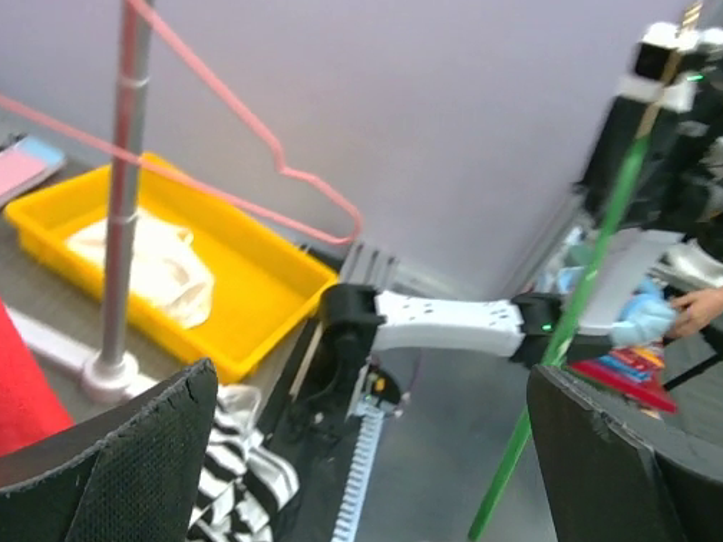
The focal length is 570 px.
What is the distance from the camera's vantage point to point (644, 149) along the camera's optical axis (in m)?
0.456

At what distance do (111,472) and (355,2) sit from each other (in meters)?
0.806

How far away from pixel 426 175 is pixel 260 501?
0.564m

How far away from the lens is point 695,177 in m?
0.541

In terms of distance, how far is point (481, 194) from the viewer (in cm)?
91.2

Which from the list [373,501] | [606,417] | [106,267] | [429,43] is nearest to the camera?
[606,417]

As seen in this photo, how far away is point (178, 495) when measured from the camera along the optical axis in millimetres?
119

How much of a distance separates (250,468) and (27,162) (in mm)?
572

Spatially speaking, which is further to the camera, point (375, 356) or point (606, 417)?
point (375, 356)

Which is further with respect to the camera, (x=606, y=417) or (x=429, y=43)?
(x=429, y=43)

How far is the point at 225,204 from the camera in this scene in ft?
2.853

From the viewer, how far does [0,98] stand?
1005mm

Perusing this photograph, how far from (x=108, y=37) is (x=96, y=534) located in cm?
97.8

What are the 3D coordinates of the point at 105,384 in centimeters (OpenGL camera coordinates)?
(-27.8, -12.5, -61.9)

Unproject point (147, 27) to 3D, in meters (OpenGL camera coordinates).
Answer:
(-0.142, 0.161, -0.386)

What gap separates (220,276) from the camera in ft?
2.751

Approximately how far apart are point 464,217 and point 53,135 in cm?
69.5

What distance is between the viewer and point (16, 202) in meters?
0.732

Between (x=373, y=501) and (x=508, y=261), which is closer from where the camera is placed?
(x=373, y=501)

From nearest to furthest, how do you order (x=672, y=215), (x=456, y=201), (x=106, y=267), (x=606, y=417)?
1. (x=606, y=417)
2. (x=106, y=267)
3. (x=672, y=215)
4. (x=456, y=201)

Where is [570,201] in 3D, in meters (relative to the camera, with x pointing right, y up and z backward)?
(0.327, 0.108, -0.870)

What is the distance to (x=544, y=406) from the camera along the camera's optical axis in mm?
131

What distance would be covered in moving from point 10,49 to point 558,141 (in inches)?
34.97
